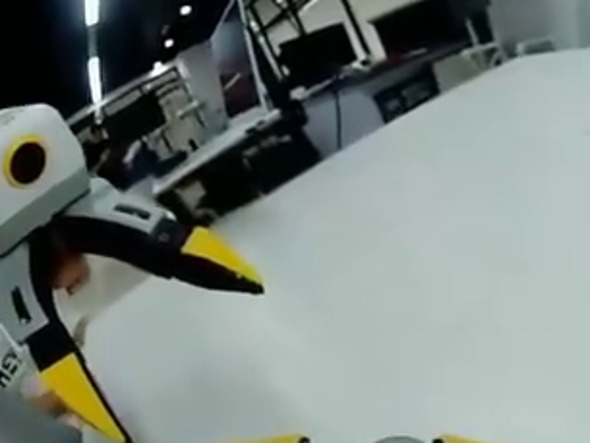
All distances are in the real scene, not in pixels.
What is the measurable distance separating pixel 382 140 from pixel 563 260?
1.617ft

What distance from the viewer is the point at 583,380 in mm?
139

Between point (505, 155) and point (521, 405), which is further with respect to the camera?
point (505, 155)

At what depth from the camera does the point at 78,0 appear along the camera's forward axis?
2745 mm

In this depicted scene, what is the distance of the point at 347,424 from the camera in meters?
0.190

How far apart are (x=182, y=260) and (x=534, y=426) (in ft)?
0.621

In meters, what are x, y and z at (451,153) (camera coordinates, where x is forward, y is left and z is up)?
(0.470, -0.190, 0.085)

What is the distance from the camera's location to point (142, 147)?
11.270ft

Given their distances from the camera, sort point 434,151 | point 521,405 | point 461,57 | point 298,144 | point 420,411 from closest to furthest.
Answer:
point 521,405 < point 420,411 < point 434,151 < point 298,144 < point 461,57

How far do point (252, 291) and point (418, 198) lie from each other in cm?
24.4

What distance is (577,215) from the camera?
24.3 cm

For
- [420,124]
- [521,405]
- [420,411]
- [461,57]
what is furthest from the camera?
[461,57]

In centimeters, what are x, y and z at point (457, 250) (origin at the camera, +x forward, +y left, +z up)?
(28.3, -11.9, -2.1)

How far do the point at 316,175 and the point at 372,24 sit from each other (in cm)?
313.7

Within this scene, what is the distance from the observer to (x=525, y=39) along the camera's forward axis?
1.895 meters

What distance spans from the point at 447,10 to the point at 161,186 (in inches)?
85.17

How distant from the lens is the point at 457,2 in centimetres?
202.2

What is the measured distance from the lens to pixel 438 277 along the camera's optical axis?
26.5 cm

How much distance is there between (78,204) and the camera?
0.738 feet

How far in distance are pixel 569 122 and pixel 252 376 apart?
0.439 m

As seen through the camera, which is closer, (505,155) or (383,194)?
(505,155)

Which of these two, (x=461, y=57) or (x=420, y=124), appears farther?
(x=461, y=57)

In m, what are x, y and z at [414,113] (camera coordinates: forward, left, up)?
(0.766, -0.232, 0.218)
